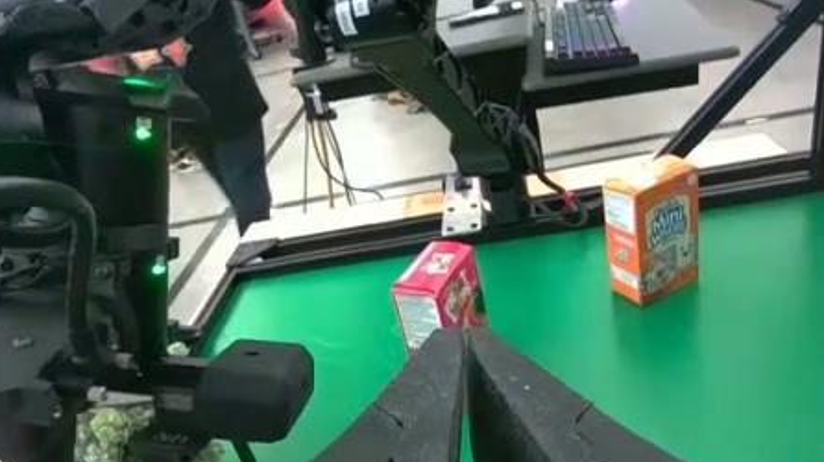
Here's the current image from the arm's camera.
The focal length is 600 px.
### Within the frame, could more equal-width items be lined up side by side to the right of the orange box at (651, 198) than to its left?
no

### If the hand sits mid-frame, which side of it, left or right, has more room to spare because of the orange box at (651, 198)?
left

